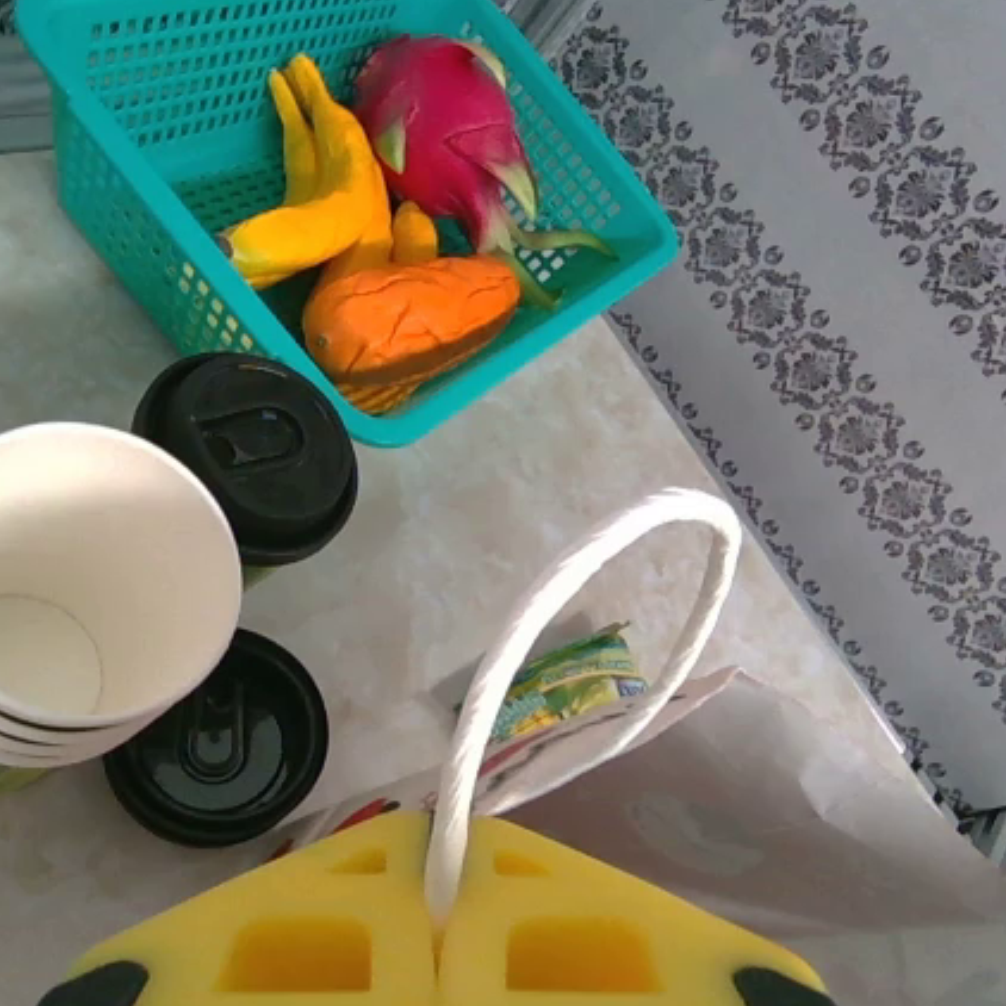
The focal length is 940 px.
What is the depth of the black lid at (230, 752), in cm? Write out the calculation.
Actual span: about 8.8 cm
Endpoints: (151, 828), (310, 677)
Span in pixels = sqrt((310 - 151)^2 + (828 - 677)^2) = 219 px
Distance = focal length * actual span / span in pixels = 940 * 8.8 / 219 = 37.8 cm
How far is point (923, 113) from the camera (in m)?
0.611
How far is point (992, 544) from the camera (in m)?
0.674
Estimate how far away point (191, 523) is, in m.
0.286
